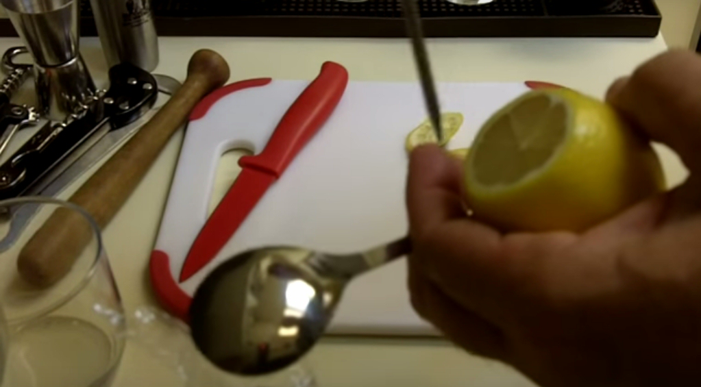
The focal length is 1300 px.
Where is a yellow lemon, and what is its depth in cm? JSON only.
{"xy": [557, 164], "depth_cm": 55.5}
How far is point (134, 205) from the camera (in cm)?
75.7
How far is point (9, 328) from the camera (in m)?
0.666
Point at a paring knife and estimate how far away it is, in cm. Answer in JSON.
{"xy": [268, 165], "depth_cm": 76.0}
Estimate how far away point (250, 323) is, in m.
0.583
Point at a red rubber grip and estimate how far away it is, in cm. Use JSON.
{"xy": [301, 120], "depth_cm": 78.9}
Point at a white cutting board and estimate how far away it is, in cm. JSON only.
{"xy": [316, 186], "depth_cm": 75.9}
